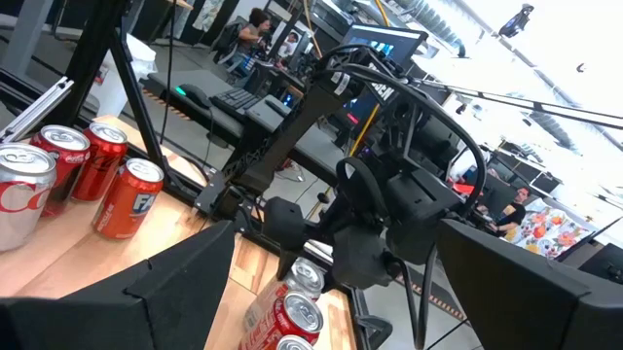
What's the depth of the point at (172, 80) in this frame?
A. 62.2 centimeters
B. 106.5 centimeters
B
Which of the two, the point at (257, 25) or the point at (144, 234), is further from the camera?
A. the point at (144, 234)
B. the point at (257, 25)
B
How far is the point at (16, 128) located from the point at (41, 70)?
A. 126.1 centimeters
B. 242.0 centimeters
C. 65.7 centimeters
B
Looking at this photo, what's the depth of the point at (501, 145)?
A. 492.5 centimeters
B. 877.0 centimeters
A
